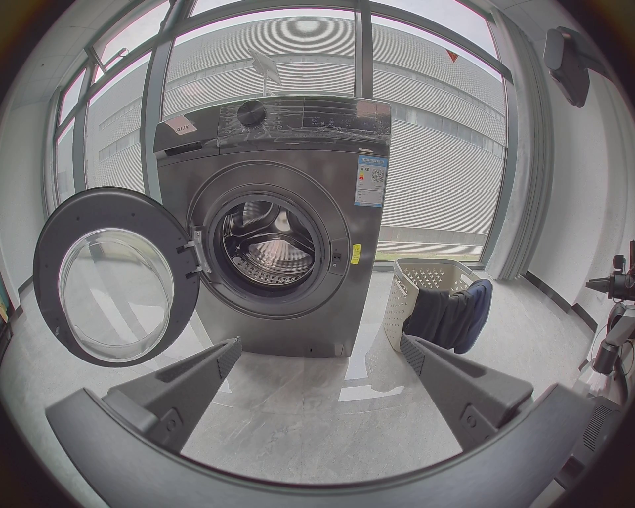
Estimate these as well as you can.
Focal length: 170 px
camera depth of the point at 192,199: 36.5 centimetres
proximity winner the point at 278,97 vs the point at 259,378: the point at 278,97
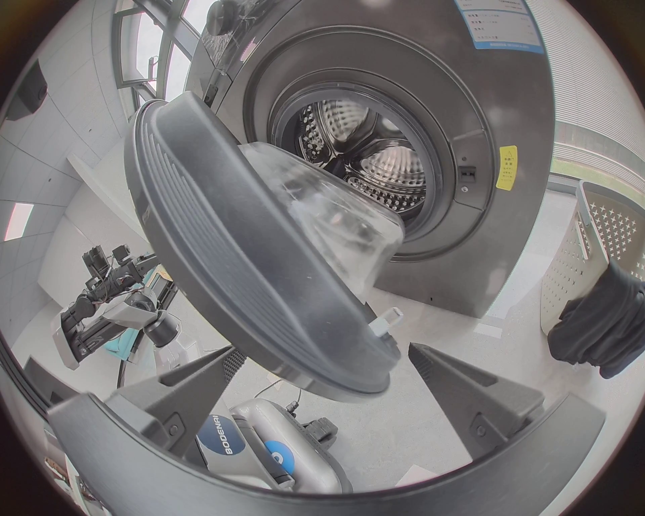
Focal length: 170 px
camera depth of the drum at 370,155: 52.2 centimetres
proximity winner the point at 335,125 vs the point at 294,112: the point at 294,112
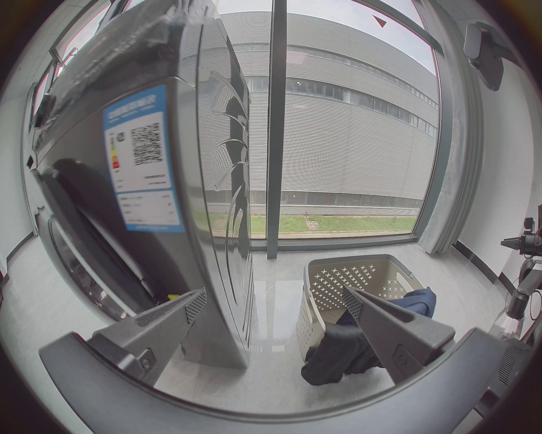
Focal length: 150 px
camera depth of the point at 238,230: 30.1 centimetres
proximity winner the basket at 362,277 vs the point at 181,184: the point at 181,184
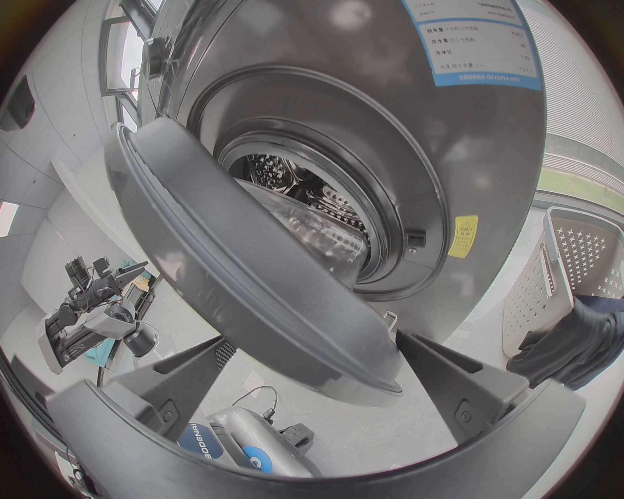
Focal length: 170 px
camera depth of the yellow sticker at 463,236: 11.8 centimetres
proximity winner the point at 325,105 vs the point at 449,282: the point at 325,105
